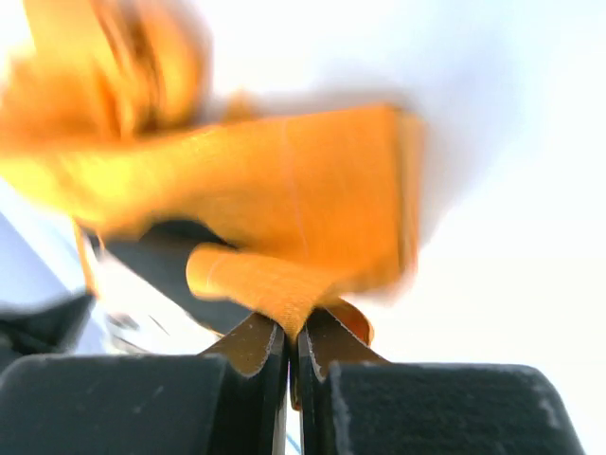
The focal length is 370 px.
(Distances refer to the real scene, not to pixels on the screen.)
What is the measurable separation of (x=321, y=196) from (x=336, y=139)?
3.0 centimetres

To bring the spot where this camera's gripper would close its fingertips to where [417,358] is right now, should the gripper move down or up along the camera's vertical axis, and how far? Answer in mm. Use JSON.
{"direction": "down", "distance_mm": 56}

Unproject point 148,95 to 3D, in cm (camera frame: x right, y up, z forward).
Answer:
(-8.9, 7.7, 21.1)

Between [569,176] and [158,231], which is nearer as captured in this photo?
[569,176]

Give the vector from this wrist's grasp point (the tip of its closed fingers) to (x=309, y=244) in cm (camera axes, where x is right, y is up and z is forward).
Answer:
(0.7, 1.3, 4.6)

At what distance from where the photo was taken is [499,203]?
0.141 meters

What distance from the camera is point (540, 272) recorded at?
0.479 feet

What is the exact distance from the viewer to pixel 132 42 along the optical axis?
0.198 metres

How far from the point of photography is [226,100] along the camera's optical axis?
19.3cm

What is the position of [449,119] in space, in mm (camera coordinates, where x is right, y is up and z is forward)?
(53, 40, 135)

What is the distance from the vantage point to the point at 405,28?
12.7cm

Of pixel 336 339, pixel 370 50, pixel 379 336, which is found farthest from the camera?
pixel 379 336

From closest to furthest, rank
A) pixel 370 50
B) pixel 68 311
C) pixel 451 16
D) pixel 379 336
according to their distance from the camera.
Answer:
pixel 451 16, pixel 370 50, pixel 379 336, pixel 68 311

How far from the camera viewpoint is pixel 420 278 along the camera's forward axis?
184mm

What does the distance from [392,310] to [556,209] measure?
0.102 m

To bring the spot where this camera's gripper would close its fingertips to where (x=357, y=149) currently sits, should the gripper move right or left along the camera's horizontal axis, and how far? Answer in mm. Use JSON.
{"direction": "right", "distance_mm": 27}

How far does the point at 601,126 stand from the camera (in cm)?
11.0

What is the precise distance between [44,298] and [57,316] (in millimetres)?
410

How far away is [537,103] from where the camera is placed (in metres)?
0.116

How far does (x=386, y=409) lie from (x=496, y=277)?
5.85 inches

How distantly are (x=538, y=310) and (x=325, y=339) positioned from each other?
11.9cm

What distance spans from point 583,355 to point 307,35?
17.6cm

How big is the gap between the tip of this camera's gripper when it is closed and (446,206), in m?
0.071

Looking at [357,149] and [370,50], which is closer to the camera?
[370,50]

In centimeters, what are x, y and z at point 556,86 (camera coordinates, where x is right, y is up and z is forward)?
(7.7, 4.4, 11.1)

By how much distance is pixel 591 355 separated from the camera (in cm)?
15.3
